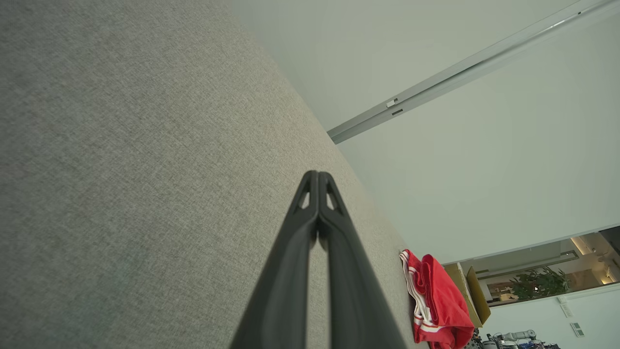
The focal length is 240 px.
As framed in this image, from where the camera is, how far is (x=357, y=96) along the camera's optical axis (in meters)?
0.699

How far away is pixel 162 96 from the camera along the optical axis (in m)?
0.175

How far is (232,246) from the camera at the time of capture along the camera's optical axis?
0.594ft

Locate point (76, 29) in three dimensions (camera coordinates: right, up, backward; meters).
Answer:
(-0.147, 0.088, -0.140)

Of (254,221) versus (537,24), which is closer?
(254,221)

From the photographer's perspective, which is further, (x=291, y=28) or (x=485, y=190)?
(x=485, y=190)

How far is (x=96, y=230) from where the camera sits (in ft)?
0.392

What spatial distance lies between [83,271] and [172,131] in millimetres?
99

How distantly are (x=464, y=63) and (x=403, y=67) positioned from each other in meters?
0.157

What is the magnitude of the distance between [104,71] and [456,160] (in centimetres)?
90.2

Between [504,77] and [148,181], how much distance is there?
2.713 ft

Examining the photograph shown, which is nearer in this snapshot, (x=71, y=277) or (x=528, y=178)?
(x=71, y=277)

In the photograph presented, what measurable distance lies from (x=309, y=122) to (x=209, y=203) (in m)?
0.252

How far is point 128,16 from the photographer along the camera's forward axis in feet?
0.572

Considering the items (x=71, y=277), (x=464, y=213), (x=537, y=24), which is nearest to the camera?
(x=71, y=277)

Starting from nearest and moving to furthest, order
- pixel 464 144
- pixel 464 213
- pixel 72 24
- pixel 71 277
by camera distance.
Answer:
pixel 71 277
pixel 72 24
pixel 464 144
pixel 464 213

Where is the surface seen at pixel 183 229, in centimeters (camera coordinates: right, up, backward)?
(-8.4, -4.1, -15.5)

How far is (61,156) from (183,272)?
0.303 feet

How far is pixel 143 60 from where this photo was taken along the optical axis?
172 mm

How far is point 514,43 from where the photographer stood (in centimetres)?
56.1

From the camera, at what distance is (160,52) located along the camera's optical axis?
0.187m

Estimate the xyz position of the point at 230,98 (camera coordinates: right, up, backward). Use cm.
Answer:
(-8.0, 7.1, -23.9)

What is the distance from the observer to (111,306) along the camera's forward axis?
0.381ft
